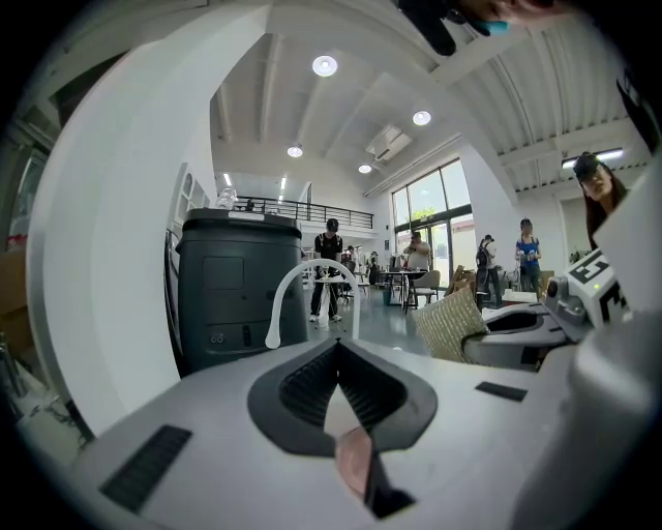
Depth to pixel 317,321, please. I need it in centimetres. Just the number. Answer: 239.8
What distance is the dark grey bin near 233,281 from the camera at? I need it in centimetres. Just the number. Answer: 53.7
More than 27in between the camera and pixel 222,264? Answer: no
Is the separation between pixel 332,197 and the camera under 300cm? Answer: no
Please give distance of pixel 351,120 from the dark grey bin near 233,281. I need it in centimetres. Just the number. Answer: 558.1
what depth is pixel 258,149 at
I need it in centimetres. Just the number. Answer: 456.4
